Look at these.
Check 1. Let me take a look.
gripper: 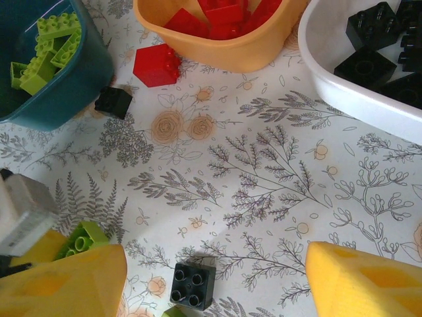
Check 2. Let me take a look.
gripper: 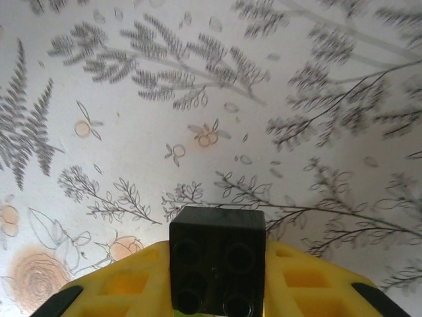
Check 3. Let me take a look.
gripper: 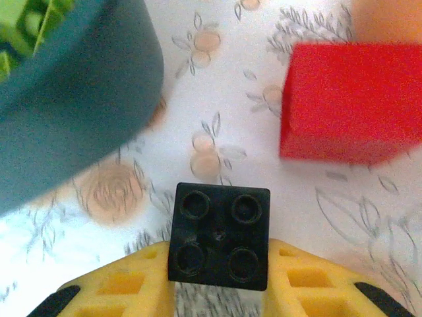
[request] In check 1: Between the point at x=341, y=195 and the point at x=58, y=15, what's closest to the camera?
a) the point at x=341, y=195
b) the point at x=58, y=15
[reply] a
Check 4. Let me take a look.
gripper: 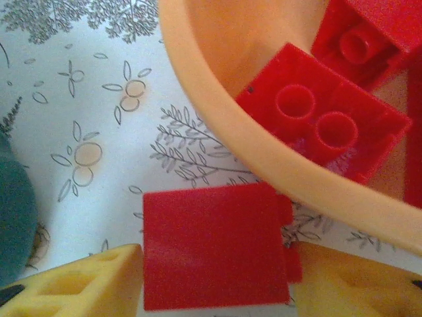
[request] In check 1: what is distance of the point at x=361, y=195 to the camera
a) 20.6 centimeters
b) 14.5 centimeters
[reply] a
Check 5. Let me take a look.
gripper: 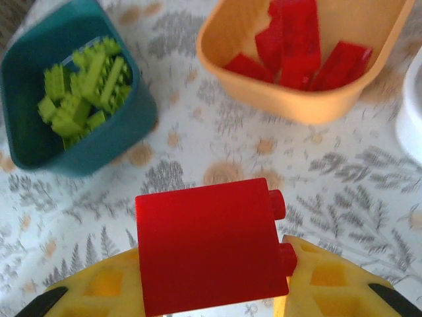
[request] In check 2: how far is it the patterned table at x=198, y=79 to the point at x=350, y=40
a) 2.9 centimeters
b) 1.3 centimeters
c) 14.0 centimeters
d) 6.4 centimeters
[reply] d
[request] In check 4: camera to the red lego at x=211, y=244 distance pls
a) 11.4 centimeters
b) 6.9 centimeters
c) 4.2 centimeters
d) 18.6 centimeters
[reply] b
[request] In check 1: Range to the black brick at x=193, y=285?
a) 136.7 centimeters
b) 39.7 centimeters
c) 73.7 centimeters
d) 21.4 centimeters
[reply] d
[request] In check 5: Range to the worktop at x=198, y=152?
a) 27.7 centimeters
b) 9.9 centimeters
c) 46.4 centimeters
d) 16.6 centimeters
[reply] a
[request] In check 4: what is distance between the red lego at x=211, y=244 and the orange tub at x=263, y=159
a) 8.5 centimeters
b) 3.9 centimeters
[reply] b
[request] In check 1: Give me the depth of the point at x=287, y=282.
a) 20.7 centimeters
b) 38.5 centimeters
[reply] a
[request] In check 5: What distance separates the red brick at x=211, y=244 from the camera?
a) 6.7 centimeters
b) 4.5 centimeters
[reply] a
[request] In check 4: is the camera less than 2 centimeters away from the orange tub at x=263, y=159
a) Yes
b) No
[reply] b
